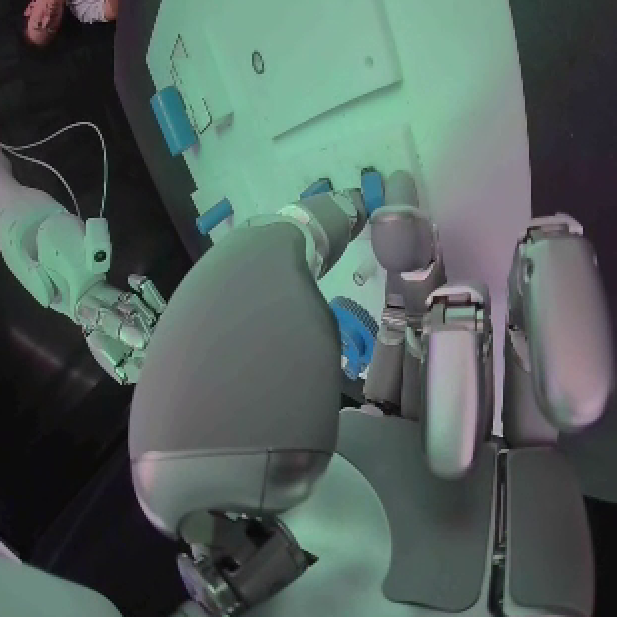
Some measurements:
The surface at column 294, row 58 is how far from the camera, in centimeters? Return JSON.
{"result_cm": 12.3}
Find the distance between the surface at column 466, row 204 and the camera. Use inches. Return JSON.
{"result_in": 4.4}
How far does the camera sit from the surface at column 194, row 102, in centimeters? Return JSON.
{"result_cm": 19.9}
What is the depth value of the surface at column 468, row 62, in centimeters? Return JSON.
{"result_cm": 7.5}
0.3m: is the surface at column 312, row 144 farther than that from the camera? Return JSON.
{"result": false}
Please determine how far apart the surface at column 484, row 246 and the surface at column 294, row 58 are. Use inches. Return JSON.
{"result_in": 5.2}
